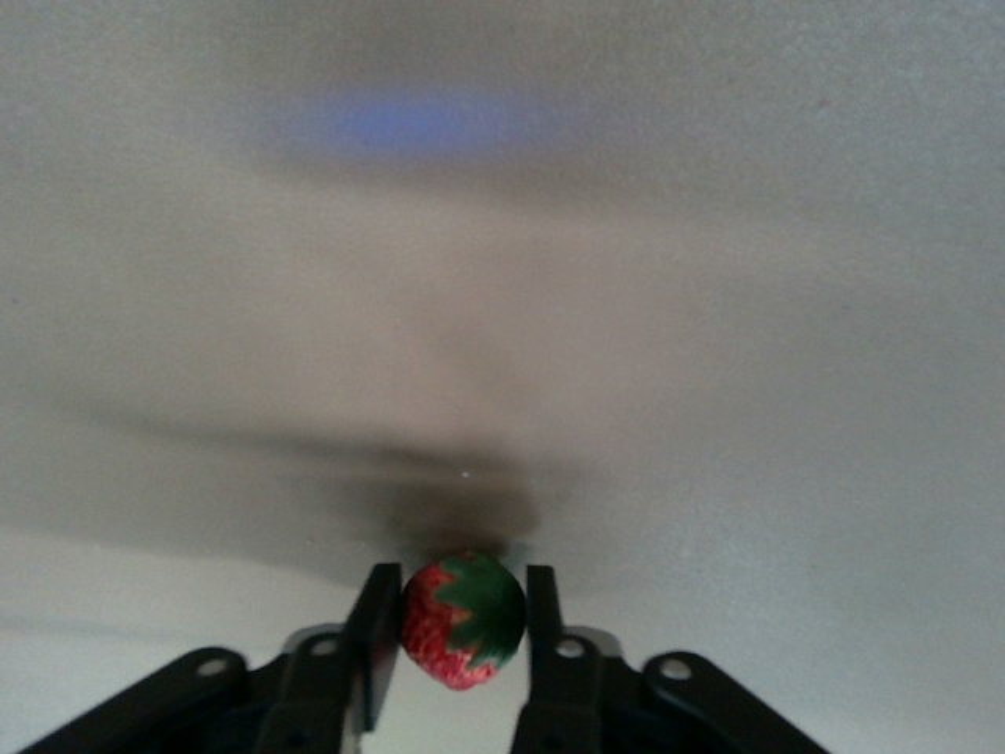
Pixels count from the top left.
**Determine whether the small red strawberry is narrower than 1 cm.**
no

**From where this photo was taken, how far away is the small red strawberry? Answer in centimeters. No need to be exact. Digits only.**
13

